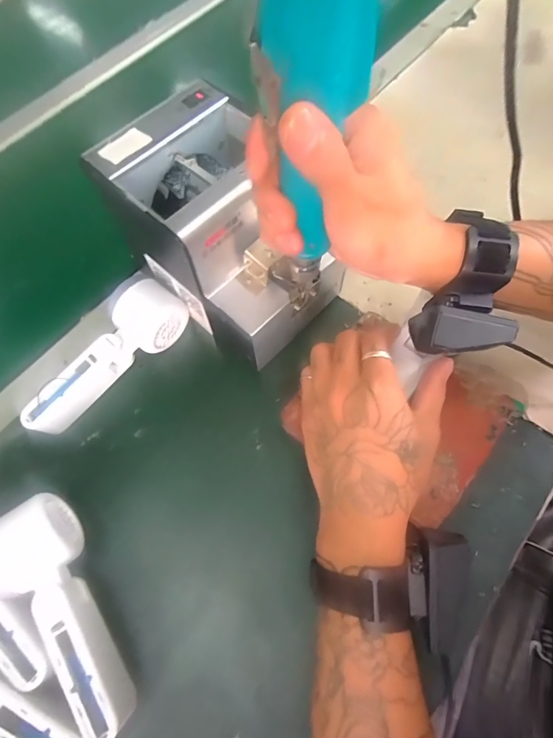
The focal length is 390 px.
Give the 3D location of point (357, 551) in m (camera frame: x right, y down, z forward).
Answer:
(0.050, 0.113, 0.243)

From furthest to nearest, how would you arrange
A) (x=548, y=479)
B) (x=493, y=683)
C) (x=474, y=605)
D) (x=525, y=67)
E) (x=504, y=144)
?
(x=525, y=67), (x=504, y=144), (x=493, y=683), (x=548, y=479), (x=474, y=605)

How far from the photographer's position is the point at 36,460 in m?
0.35

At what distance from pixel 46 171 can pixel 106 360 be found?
1.233 feet

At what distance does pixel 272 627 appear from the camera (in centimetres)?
45.3

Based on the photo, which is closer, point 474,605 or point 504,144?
point 474,605

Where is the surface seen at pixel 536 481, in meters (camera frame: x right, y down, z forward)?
(0.219, 0.095, 0.331)

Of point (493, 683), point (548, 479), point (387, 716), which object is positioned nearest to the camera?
point (387, 716)

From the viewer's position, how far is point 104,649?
27.9cm

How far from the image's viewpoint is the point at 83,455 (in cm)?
36.2

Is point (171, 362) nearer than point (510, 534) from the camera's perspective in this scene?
No

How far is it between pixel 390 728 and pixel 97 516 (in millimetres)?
269

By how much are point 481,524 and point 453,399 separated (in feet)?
0.34

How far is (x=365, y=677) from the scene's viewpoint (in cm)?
22.2

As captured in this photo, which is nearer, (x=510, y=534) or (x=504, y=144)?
(x=510, y=534)

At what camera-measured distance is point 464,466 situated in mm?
299

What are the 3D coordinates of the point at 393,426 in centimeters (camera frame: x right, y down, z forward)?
(7.4, 3.6, 25.0)

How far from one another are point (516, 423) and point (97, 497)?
1.255 feet

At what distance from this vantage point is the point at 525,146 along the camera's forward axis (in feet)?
1.59

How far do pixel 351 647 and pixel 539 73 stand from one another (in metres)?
0.71

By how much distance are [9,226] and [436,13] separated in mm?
686

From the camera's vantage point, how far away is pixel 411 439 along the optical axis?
0.25 meters

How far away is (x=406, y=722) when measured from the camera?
0.718 ft
